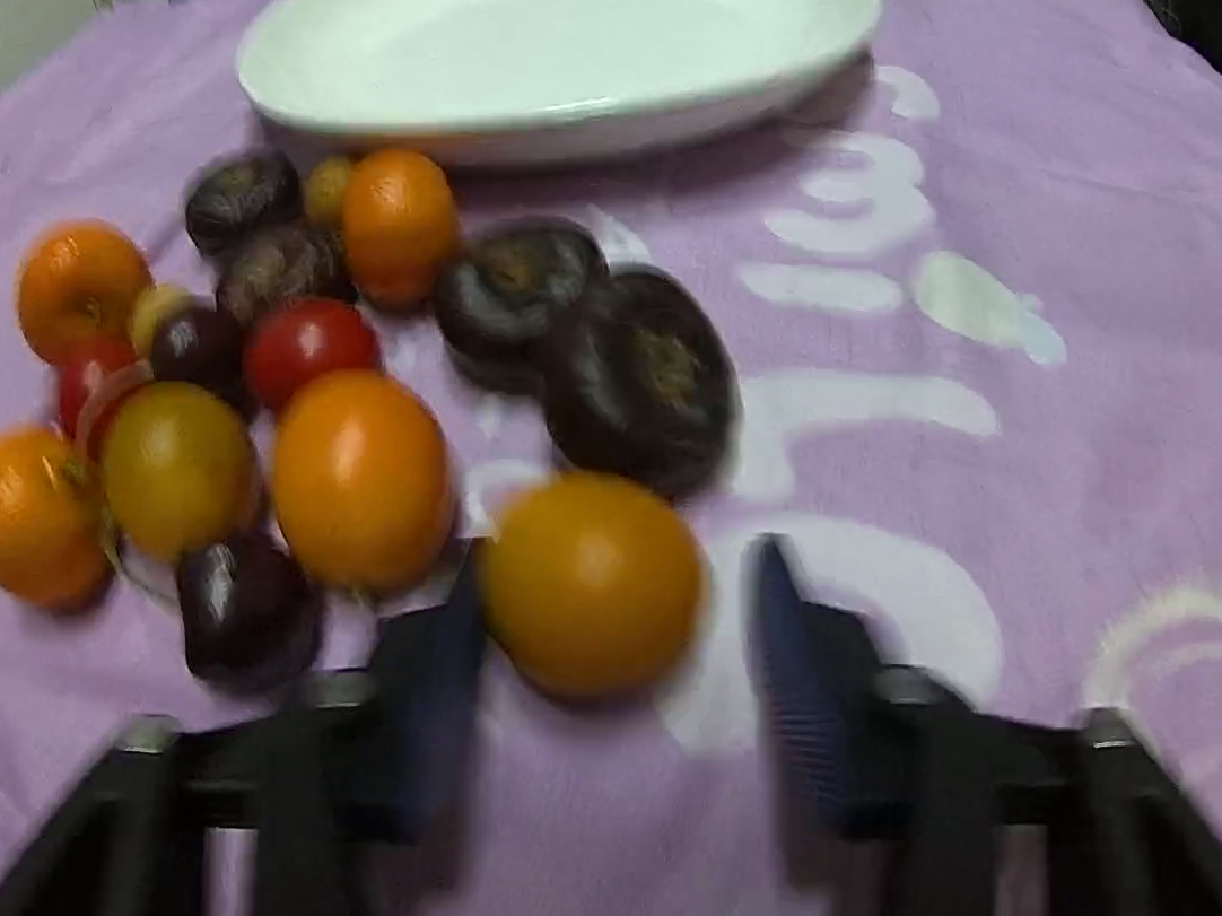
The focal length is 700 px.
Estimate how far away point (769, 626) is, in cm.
10.1
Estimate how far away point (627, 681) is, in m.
0.096
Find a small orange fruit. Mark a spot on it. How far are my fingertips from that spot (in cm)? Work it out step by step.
Where the fingertips would meet: pixel (634, 572), depth ≈ 12.9 cm
Small orange fruit: pixel (593, 582), depth ≈ 9.5 cm
Forward = object depth − fingertip depth = 9.5 − 12.9 = -3.4 cm
Right of the fingertips ≈ -0.6 cm
Down from the fingertips ≈ -0.8 cm
Distance = √(forward² + right² + down²) = √((-3.4)² + (-0.6)² + (-0.8)²) = 3.5 cm
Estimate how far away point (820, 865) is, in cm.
8.6
